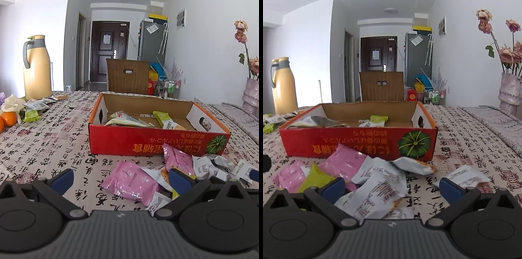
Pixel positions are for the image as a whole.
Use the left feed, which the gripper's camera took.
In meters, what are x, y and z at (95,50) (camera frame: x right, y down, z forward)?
(-1.064, -2.509, 4.173)

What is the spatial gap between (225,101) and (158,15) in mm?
2665

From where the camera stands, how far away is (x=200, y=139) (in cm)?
29.3

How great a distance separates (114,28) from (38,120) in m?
4.677

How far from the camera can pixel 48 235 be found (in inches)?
1.50

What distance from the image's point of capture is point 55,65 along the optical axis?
2360 millimetres

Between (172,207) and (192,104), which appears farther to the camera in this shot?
(192,104)

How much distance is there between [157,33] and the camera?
101.44 inches

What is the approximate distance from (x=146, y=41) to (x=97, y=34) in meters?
2.197

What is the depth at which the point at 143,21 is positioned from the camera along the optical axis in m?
2.464

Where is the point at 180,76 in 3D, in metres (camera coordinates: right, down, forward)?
(0.776, -0.810, 2.069)

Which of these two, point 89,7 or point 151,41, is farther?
point 89,7

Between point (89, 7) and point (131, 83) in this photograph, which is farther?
point (89, 7)

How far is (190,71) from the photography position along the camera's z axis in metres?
1.721

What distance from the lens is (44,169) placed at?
0.782 ft

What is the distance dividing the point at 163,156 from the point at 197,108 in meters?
0.253

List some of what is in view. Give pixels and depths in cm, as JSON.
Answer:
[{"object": "yellow thermos jug", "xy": [37, 68], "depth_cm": 52.3}, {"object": "red cardboard box", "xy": [144, 139], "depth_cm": 28.4}, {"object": "brown chair", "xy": [127, 76], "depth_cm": 122.6}]

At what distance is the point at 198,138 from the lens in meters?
0.292
